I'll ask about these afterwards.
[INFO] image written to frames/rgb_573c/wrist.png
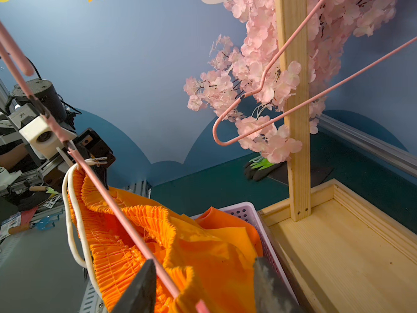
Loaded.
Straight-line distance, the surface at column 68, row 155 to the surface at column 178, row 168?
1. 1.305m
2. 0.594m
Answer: 2. 0.594m
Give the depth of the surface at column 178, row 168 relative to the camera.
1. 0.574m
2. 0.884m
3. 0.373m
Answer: 2. 0.884m
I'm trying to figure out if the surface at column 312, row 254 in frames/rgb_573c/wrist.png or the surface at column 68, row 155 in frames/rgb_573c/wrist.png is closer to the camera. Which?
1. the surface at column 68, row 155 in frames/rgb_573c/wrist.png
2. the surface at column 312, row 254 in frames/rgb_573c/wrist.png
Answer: 1. the surface at column 68, row 155 in frames/rgb_573c/wrist.png
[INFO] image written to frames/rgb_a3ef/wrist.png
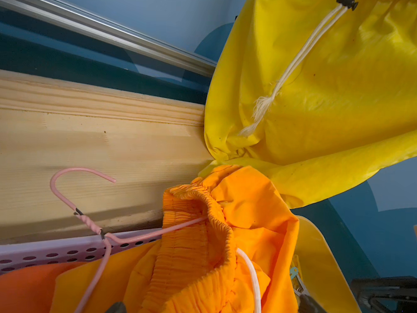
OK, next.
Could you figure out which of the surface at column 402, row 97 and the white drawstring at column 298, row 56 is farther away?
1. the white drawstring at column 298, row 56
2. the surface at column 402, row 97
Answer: 1. the white drawstring at column 298, row 56
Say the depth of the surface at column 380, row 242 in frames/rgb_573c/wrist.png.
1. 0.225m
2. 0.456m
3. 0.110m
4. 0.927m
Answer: 2. 0.456m
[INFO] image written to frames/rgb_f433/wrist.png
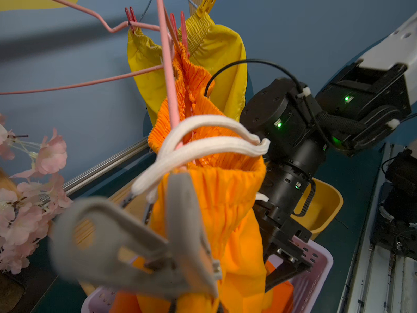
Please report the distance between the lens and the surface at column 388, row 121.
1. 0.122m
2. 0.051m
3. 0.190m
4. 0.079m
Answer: 3. 0.190m
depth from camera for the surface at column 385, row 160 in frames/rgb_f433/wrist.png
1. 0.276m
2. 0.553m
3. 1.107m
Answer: 2. 0.553m
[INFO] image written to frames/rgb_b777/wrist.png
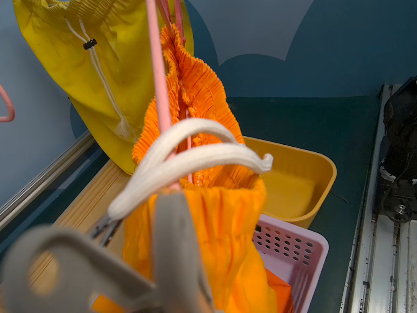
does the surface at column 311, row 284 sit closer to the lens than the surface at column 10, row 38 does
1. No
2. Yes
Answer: 2. Yes
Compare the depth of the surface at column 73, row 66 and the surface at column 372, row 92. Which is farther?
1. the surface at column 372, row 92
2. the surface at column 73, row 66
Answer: 1. the surface at column 372, row 92
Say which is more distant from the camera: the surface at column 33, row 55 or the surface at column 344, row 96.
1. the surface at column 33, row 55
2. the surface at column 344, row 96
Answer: 2. the surface at column 344, row 96
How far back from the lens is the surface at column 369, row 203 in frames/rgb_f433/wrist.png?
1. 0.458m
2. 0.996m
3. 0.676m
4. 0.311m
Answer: 1. 0.458m
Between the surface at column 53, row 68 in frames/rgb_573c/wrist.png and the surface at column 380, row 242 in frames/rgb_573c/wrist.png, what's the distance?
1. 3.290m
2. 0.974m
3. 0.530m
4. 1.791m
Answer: 2. 0.974m
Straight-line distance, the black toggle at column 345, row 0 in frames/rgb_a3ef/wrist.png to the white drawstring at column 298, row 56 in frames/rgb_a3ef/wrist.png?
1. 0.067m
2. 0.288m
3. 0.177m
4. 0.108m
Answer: 1. 0.067m
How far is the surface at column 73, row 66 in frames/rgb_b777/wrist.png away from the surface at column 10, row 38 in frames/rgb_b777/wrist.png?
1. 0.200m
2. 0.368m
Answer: 1. 0.200m
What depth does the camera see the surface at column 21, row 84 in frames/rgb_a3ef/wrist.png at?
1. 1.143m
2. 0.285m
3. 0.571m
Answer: 2. 0.285m
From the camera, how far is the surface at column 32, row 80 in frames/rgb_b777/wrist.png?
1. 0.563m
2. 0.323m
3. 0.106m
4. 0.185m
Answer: 1. 0.563m
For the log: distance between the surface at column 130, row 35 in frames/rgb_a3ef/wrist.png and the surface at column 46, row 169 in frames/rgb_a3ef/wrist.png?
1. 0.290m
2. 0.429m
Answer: 1. 0.290m
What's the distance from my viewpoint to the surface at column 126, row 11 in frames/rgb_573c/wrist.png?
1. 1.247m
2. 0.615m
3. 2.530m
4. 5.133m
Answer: 2. 0.615m
